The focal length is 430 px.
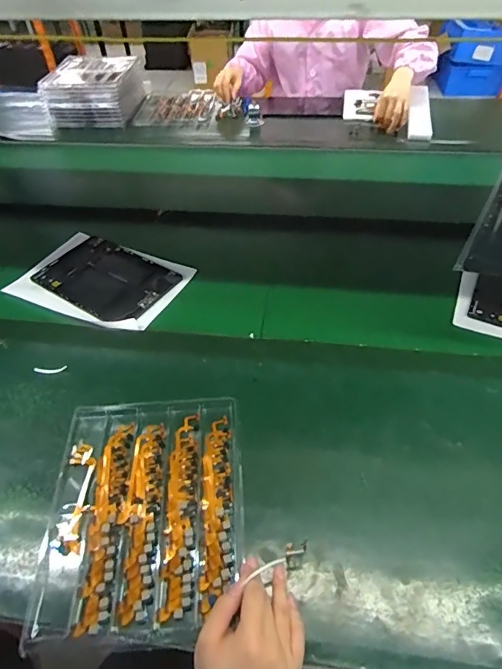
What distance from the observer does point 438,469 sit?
0.530 meters

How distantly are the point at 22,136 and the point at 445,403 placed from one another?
4.403 ft

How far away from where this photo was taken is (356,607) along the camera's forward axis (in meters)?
0.433

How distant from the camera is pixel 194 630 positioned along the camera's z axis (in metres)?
0.436

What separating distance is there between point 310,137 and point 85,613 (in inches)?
45.48

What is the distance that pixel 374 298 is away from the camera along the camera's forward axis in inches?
28.15

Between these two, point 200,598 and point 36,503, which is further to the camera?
point 36,503

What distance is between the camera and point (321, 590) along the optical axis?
44.7cm

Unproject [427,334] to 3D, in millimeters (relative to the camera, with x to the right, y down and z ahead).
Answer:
(274, 0, 666)

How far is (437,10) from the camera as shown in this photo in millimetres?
337

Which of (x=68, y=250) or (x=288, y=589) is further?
(x=68, y=250)

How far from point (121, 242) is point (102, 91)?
0.615m

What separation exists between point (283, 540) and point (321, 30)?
4.860 ft

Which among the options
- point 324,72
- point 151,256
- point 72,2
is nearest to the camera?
point 72,2

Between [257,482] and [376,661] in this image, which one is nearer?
[376,661]

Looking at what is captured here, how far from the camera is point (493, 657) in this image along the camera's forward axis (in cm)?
40.1

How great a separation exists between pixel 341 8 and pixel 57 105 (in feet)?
3.806

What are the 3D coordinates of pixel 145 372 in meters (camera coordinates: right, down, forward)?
(-0.155, 0.056, 0.635)

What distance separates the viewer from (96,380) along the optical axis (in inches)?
24.82

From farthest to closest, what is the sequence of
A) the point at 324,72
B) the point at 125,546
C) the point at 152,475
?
1. the point at 324,72
2. the point at 152,475
3. the point at 125,546

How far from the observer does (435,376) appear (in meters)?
0.604

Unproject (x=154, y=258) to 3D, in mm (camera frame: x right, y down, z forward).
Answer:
(-181, -143, 812)

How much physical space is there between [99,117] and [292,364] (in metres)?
1.030
